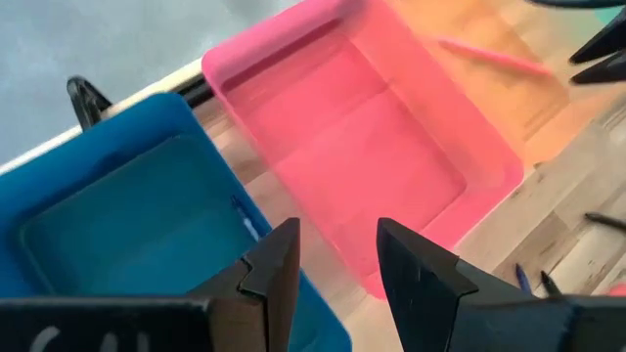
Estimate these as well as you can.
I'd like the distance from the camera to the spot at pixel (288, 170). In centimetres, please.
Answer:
32.0
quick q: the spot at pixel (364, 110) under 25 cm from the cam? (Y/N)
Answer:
N
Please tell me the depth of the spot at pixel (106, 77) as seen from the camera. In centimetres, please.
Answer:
118.4
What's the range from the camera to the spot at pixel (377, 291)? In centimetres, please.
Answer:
28.5
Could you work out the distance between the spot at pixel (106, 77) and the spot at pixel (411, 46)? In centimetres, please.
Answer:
126.8
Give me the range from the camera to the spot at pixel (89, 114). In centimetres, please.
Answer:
27.5
